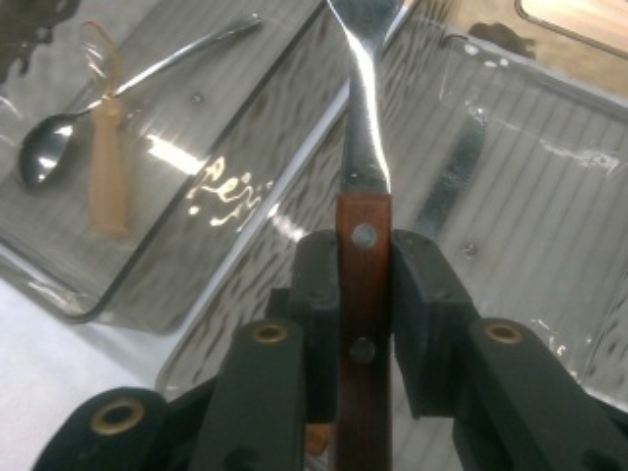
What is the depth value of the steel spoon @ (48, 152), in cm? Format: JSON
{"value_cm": 25.8}
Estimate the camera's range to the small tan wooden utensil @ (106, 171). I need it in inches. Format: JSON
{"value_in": 9.4}
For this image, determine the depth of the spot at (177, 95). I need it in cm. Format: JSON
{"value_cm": 27.2}
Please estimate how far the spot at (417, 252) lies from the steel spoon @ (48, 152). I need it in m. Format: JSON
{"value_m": 0.257}
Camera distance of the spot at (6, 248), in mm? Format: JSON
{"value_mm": 252}
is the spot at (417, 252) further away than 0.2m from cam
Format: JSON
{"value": false}
